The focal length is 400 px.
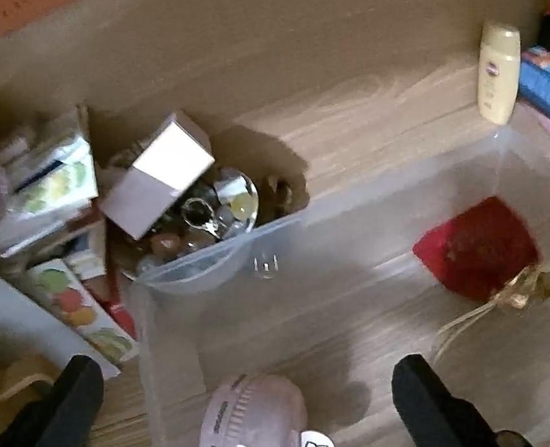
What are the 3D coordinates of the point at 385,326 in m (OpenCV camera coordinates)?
(0.071, 0.064, 0.239)

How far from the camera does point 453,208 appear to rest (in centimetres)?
26.0

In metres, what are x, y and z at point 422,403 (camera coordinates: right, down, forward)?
(0.039, 0.046, 0.091)

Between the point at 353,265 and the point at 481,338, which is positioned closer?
the point at 481,338

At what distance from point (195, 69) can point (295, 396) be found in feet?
0.726

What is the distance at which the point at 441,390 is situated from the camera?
0.090m

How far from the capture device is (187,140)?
22.1cm

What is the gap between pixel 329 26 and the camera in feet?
0.909

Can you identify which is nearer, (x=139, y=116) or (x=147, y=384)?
(x=147, y=384)

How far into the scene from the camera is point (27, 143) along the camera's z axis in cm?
19.9

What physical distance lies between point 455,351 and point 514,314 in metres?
0.050

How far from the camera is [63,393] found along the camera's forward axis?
0.082 metres

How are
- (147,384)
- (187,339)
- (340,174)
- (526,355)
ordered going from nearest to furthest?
(147,384) → (526,355) → (187,339) → (340,174)

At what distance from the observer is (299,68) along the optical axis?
29.3cm

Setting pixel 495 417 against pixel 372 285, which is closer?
pixel 495 417

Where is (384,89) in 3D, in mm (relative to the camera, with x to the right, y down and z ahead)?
(99, -120, 332)

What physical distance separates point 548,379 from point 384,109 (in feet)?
0.857

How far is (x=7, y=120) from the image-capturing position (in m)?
0.226

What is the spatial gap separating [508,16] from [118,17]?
366 millimetres

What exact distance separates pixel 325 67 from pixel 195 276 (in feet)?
0.635

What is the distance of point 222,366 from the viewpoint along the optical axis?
244 millimetres

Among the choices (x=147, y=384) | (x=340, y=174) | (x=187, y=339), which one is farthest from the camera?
(x=340, y=174)

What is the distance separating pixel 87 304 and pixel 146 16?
0.188 meters
